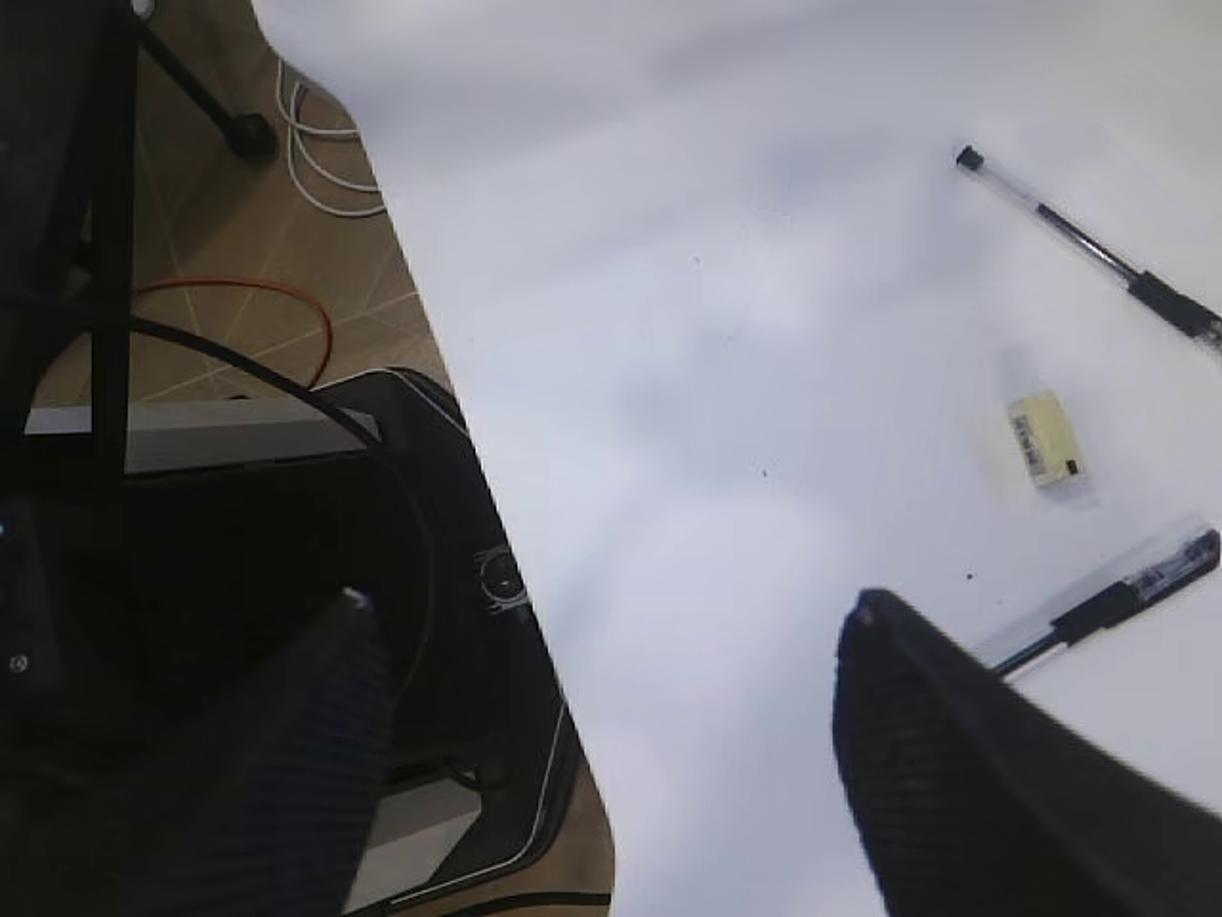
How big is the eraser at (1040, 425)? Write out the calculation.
Real size ≈ 3.3 cm
Opposite edges: (1029, 396), (1063, 481)
Apparent size = √((1063 - 1029)² + (481 - 396)²) = 92 px
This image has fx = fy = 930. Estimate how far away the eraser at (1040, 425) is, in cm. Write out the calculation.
Depth = focal length · real size / apparent size = 930 · 3.3 / 92 = 33.4 cm
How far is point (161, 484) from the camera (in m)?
0.590
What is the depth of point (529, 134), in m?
0.404
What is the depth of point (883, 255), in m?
0.379
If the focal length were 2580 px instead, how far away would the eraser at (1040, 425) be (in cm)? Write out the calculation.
Depth = focal length · real size / apparent size = 2580 · 3.3 / 92 = 92.5 cm
